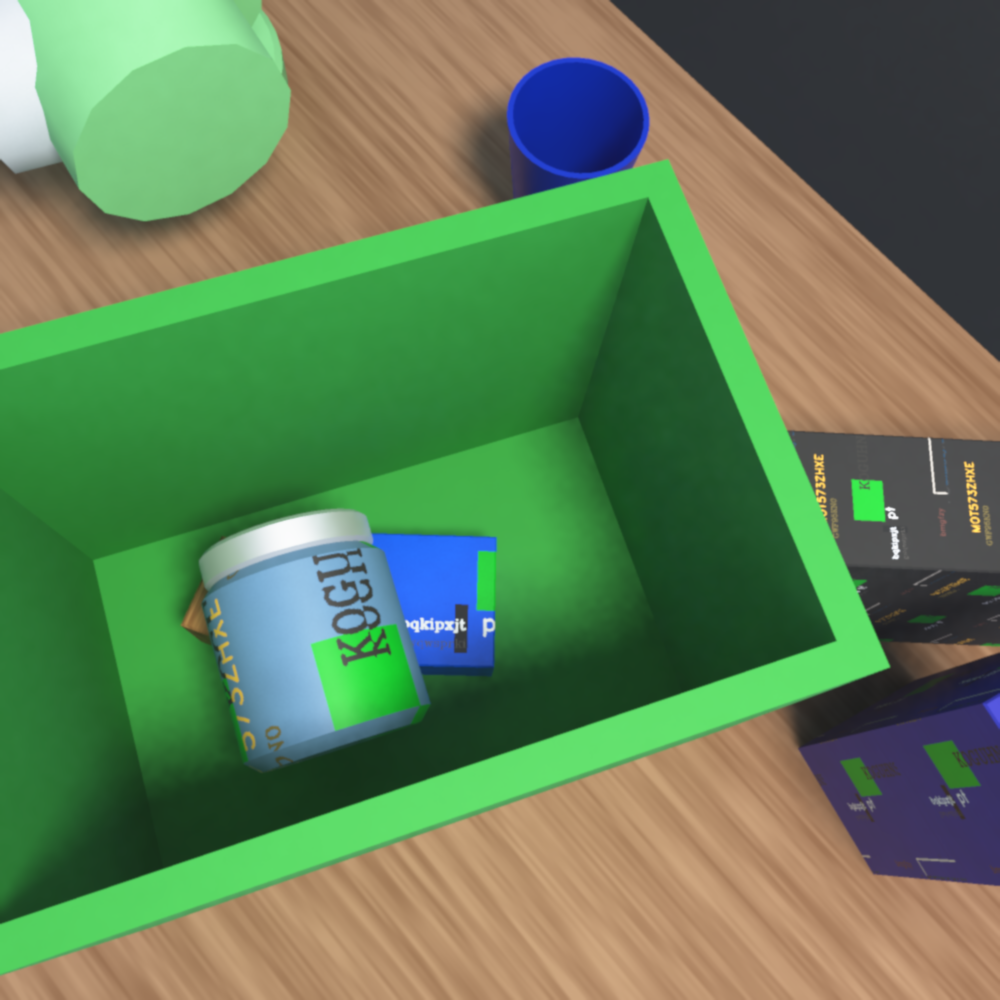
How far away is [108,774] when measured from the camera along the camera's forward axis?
1.550 ft

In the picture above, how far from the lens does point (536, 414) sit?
571 millimetres

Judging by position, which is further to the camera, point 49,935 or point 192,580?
point 192,580

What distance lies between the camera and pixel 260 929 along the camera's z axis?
51.2 centimetres

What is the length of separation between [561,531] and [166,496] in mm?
206

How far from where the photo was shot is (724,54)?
39.62 inches

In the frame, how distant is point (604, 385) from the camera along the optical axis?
1.720ft

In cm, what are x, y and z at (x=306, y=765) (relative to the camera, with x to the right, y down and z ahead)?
(-9.8, 13.4, 53.3)

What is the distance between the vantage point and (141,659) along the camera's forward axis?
21.46 inches

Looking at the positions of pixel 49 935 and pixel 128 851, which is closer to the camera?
pixel 49 935

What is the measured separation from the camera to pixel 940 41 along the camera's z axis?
808 millimetres

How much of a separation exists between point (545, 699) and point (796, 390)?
232 mm

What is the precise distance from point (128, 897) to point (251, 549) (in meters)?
0.159

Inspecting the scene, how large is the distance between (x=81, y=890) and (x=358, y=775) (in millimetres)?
162

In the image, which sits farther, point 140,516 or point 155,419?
point 140,516

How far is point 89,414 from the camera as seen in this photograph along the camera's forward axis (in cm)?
40.8

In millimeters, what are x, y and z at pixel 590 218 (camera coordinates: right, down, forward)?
(34, -104, 392)
